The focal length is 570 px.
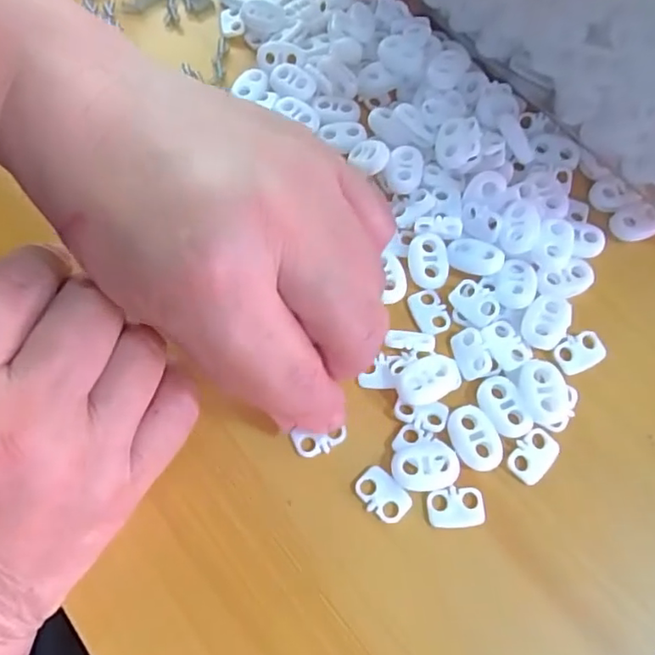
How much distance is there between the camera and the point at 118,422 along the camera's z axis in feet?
0.533

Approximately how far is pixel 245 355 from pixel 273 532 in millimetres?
73

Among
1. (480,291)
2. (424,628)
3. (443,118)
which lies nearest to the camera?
(424,628)

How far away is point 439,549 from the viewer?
0.185 meters

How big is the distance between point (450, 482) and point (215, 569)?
0.266ft

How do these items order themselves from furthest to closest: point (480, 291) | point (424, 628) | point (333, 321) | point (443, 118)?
point (443, 118) > point (480, 291) > point (424, 628) > point (333, 321)

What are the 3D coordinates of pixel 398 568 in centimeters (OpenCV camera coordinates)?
(2.3, 7.7, 18.4)

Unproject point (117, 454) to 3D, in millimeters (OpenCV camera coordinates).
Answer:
(-60, 36, 163)

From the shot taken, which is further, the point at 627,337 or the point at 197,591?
the point at 627,337

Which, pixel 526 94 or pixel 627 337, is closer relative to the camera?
pixel 627 337

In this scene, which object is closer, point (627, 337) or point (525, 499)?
point (525, 499)

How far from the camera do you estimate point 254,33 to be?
0.903 feet

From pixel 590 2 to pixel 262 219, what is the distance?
5.70 inches

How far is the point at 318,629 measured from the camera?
0.580 feet

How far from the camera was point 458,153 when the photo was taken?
0.231 meters

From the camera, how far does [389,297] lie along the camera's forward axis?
0.709 feet

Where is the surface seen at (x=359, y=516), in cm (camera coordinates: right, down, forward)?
(1.1, 6.2, 18.9)

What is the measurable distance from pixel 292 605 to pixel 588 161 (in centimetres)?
20.9

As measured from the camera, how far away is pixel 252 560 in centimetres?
18.4

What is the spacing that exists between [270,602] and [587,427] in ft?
0.403

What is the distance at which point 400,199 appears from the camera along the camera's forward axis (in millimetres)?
232

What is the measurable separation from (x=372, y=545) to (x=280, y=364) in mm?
75

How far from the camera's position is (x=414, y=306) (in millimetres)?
219
